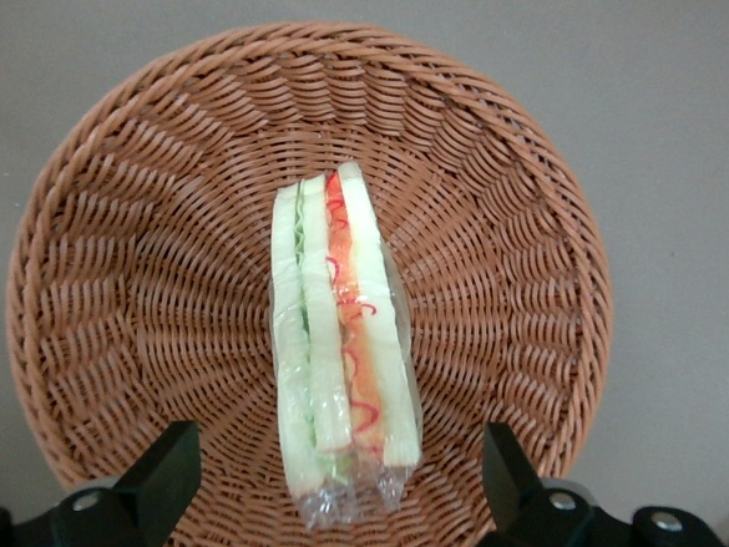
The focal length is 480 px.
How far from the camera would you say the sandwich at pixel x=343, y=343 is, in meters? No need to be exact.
about 0.18 meters
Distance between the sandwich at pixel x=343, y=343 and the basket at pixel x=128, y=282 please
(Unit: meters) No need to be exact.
about 0.16 meters
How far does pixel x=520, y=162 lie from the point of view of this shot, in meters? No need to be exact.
about 0.23 meters
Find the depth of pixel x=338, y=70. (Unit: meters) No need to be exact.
about 0.23 meters
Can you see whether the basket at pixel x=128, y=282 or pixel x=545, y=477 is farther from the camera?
the basket at pixel x=128, y=282
